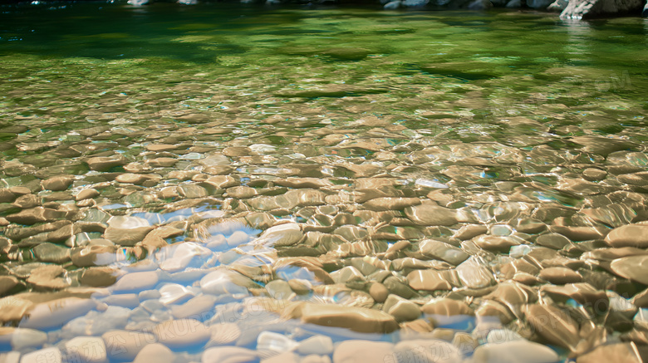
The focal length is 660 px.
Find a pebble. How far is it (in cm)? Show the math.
Position in the image: (346, 317)
Edges: (291, 311), (397, 324)
Span in the image = sqrt((397 - 291)^2 + (324 - 311)^2) = 107 px
True span ≈ 15.0 cm
Depth = focal length * true span / span in the image = 660 * 15.0 / 107 = 92.5 cm
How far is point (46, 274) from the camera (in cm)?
102.7
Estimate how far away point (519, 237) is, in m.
1.107
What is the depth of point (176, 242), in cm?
111.3
